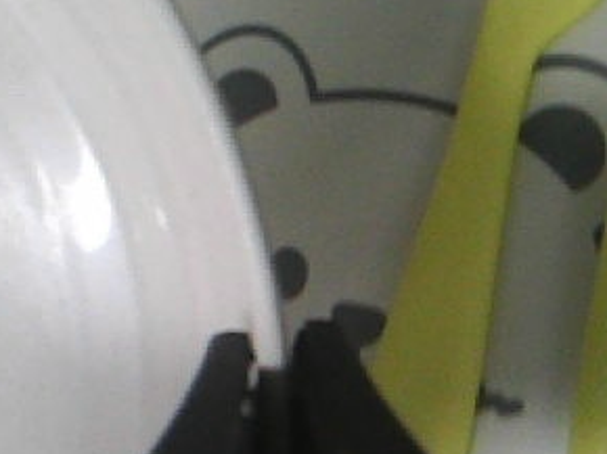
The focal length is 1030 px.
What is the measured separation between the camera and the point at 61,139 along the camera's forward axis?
0.462 feet

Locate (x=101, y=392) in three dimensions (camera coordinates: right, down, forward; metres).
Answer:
(-0.028, 0.023, 0.147)

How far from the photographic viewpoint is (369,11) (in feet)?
0.722

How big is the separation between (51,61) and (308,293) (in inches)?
3.86

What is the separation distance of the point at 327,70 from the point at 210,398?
0.444 ft

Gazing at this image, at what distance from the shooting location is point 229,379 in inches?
3.98

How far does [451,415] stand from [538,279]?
31mm

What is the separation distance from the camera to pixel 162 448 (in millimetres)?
89

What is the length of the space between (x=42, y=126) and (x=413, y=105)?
95 millimetres

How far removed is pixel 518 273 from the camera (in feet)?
0.671

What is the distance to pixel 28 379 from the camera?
150mm

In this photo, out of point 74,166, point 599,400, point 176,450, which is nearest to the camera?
point 176,450

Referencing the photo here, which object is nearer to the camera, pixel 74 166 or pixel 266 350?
pixel 266 350

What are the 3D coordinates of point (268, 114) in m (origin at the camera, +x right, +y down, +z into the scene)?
(-0.008, -0.025, 0.227)

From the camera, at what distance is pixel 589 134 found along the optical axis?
20.1 centimetres

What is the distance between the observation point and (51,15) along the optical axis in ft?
0.436

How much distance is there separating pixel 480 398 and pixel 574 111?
59mm

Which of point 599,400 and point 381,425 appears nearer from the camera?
point 381,425

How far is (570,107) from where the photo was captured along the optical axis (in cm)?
20.3

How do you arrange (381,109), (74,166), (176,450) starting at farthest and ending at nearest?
(381,109) → (74,166) → (176,450)

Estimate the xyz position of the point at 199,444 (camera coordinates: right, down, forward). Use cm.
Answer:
(-0.9, 1.8, 8.9)

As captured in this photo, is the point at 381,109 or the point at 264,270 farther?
the point at 381,109

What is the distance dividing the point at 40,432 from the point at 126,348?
20 millimetres
